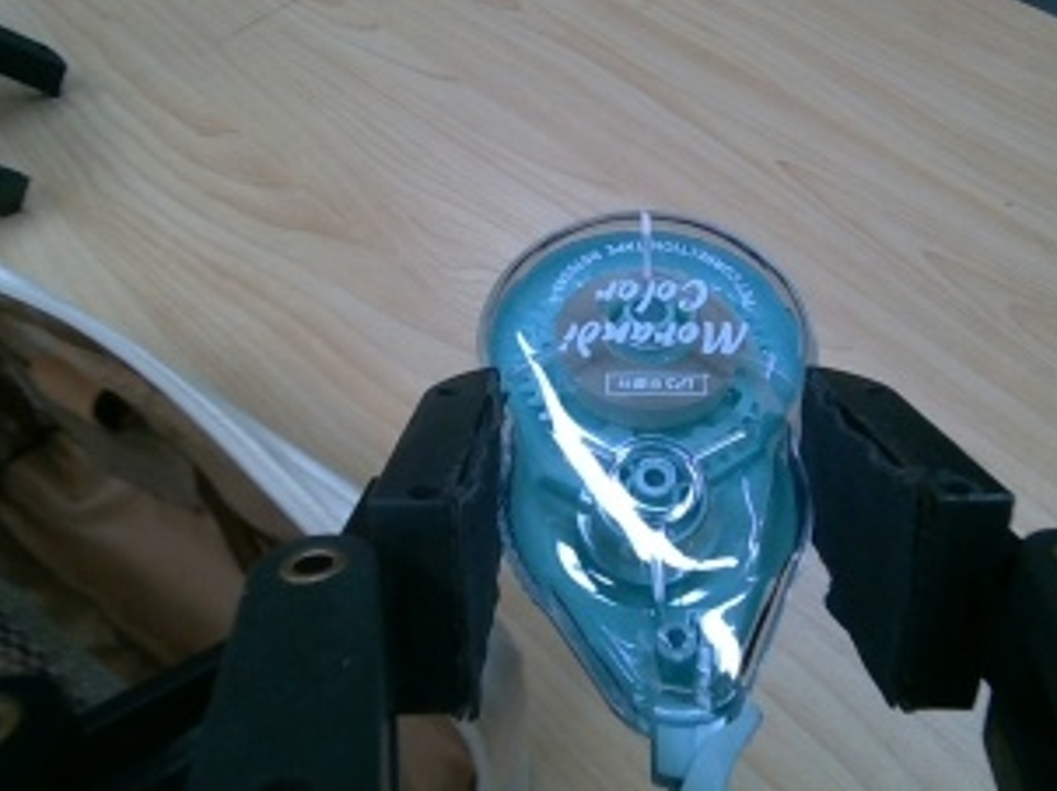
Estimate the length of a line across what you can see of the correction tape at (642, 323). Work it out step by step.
True size ≈ 6.5 cm
Opposite edges: (645, 215), (645, 733)
Apparent size = 733 − 215 = 518 px
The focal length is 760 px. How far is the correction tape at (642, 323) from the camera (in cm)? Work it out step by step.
Depth = focal length × true size ÷ apparent size = 760 × 6.5 ÷ 518 = 9.5 cm
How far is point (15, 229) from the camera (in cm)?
33.9
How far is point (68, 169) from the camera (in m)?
0.358
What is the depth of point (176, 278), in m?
0.320
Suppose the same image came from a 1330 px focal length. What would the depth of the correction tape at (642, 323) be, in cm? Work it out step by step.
Depth = focal length × true size ÷ apparent size = 1330 × 6.5 ÷ 518 = 16.7 cm
